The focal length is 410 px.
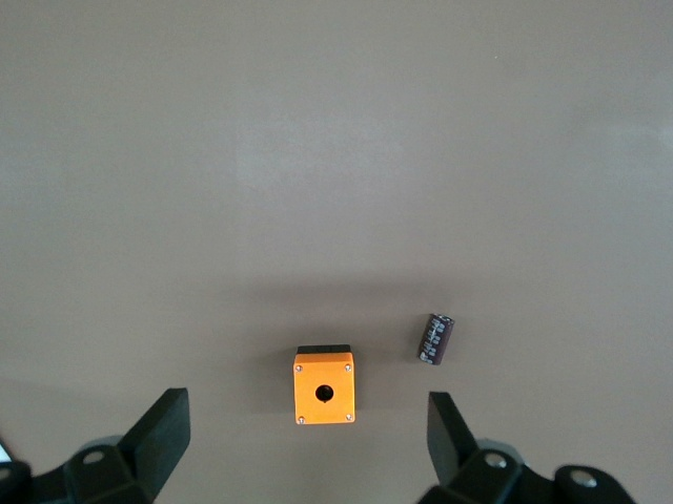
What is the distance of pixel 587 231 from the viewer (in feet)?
1.750

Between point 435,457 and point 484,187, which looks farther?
point 484,187

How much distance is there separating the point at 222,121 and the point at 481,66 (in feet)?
1.077

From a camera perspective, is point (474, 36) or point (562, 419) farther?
point (562, 419)

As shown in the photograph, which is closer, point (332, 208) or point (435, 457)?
point (435, 457)

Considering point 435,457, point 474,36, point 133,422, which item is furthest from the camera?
point 133,422

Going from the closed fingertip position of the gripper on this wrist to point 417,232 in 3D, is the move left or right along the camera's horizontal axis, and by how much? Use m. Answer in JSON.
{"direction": "right", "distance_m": 0.113}

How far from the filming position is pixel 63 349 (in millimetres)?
533

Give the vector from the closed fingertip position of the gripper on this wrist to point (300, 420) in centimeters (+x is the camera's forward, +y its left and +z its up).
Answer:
(32.7, 3.6, -14.3)

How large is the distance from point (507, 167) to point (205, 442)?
546mm

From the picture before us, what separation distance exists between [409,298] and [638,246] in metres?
0.315

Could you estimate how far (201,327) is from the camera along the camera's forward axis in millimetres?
535

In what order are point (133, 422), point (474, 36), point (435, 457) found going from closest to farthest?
point (435, 457)
point (474, 36)
point (133, 422)

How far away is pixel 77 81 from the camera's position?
491mm

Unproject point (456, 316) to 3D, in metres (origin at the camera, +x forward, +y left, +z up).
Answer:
(0.543, -0.157, -0.084)

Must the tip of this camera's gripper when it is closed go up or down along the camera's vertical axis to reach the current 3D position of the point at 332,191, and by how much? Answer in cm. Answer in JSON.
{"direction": "up", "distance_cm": 13.8}

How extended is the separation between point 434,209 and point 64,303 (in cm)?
49.6

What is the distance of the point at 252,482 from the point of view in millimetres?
566

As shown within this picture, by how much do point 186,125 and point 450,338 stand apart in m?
0.438

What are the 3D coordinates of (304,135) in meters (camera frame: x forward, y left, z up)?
(0.507, 0.043, 0.147)

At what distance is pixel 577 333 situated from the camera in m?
0.551

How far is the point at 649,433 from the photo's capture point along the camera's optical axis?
573 mm

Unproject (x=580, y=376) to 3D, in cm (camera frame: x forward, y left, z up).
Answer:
(55.9, -33.5, -17.1)

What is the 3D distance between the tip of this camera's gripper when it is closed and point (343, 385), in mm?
340

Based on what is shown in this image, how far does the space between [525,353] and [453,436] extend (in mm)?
496

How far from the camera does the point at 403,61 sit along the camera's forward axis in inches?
19.65

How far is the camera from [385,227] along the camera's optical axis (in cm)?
52.5
